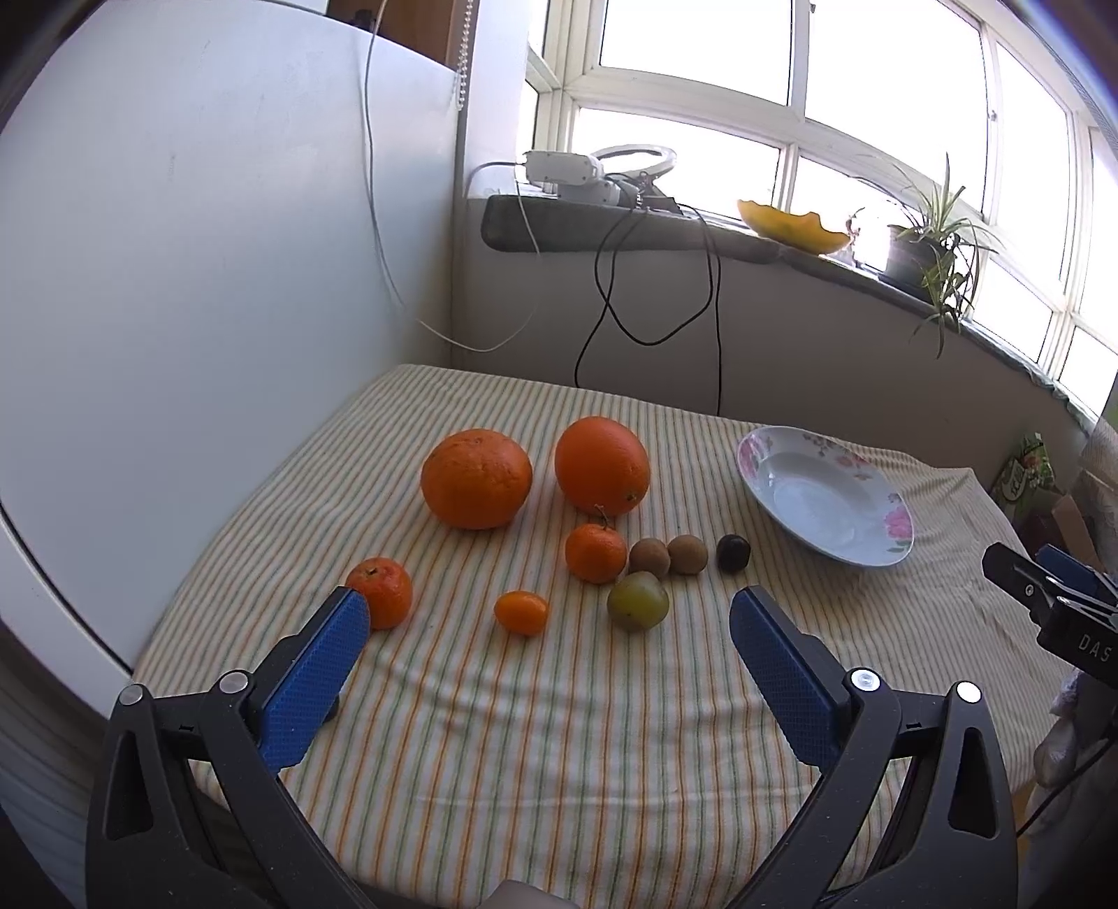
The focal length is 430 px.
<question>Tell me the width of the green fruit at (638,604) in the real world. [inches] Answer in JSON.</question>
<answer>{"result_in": 1.3}</answer>
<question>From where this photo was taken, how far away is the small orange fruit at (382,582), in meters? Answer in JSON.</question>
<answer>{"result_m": 0.202}</answer>
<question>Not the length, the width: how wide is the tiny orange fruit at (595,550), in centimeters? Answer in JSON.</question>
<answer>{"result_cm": 3.7}</answer>
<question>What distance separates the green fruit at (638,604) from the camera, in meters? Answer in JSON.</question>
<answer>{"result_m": 0.212}</answer>
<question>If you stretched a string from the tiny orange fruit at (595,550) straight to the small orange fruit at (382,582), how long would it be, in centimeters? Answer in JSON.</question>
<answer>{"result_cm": 11.8}</answer>
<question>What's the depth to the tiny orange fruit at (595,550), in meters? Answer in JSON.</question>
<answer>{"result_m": 0.240}</answer>
